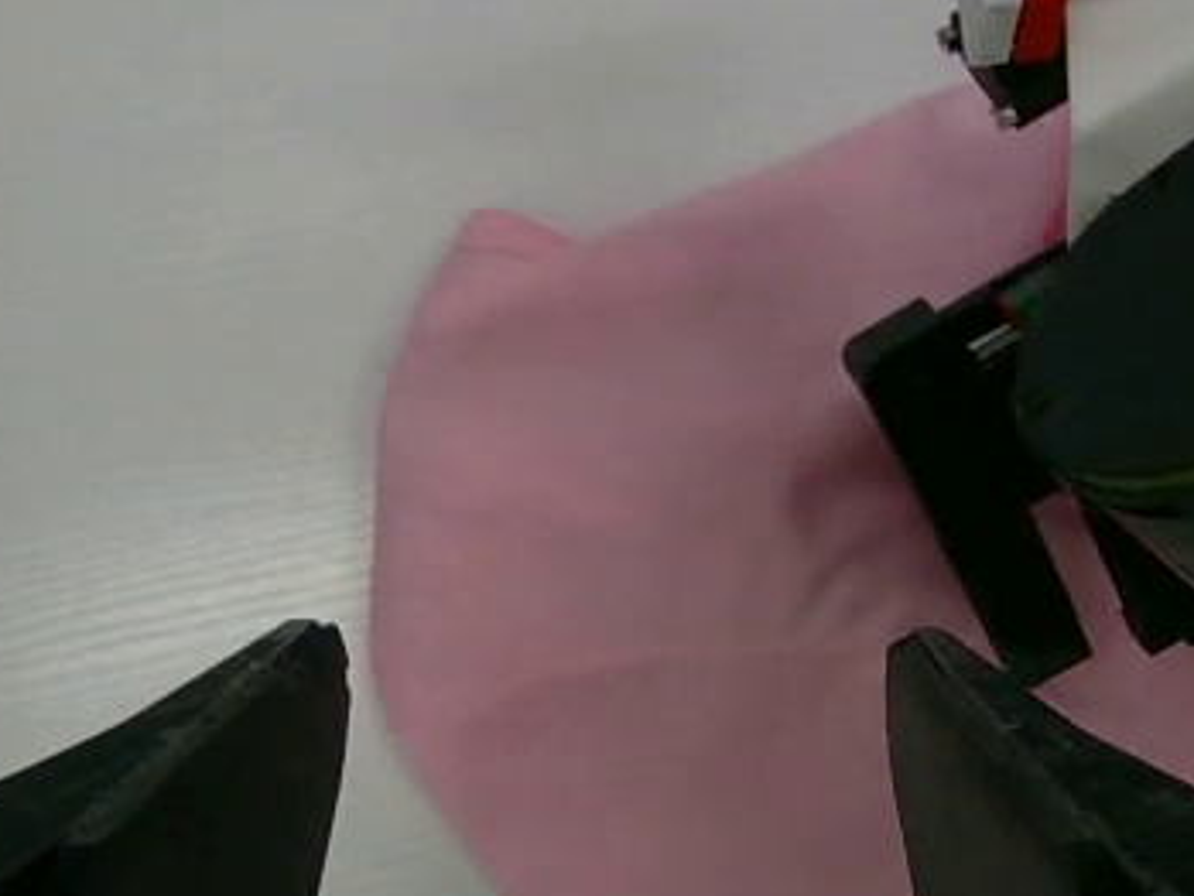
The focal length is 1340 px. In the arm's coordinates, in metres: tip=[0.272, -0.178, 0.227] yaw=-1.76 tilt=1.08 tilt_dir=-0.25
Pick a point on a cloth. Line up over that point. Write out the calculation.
Cloth: pixel (655, 548)
Where the gripper would land: (564, 707)
Offset right in the picture ~ 0.024 m
Offset up in the picture ~ 0.042 m
Picture right, in the arm's axes = (cos(yaw), sin(yaw)) = (cos(-1.76), sin(-1.76)) = (-0.188, -0.982)
Picture up, in the arm's axes = (-sin(yaw), cos(yaw)) = (0.982, -0.188)
Move = offset right * picture right + offset up * picture up = 0.024 * (-0.188, -0.982) + 0.042 * (0.982, -0.188) = (0.037, -0.031) m
New position = tip + move = (0.272, -0.178) + (0.037, -0.031) = (0.309, -0.209) m
Length of the move = sqrt(0.037**2 + (-0.031)**2) = 0.048 m
Lined up before moving (within 0.02 m)? 0.048 >= 0.02, so no
